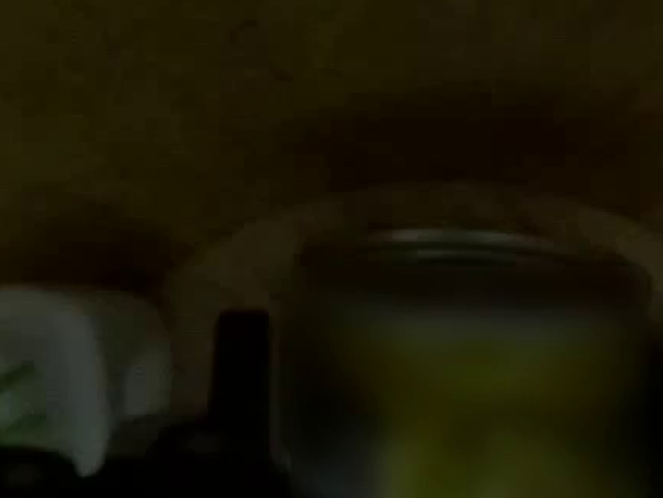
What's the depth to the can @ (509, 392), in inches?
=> The can @ (509, 392) sits about 5.4 in away.
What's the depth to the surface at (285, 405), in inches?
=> The surface at (285, 405) sits about 5.9 in away.
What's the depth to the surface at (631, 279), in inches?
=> The surface at (631, 279) sits about 6.0 in away.
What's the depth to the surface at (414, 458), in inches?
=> The surface at (414, 458) sits about 5.4 in away.
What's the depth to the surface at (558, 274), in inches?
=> The surface at (558, 274) sits about 5.8 in away.
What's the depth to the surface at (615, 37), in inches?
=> The surface at (615, 37) sits about 5.5 in away.
